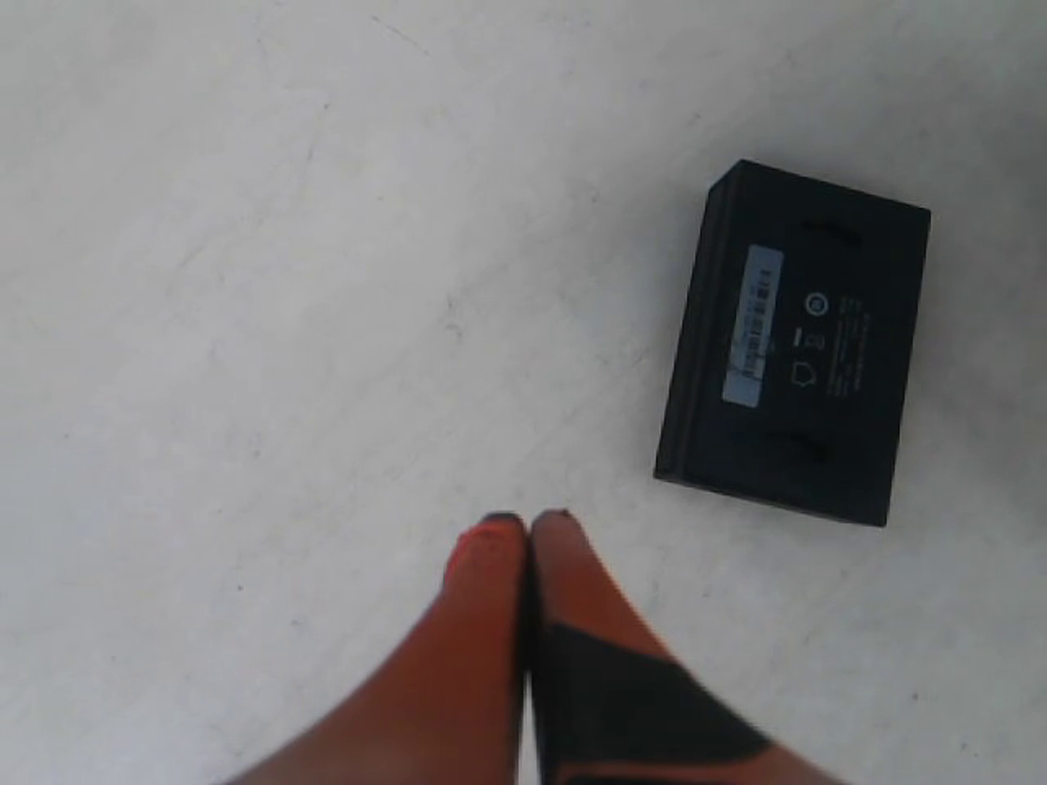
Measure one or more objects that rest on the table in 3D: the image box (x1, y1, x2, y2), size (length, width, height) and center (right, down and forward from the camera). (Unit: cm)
1. black rectangular battery: [654, 160, 931, 527], [8.0, 5.4, 2.3], [6.7, -1.2, 20.8] cm

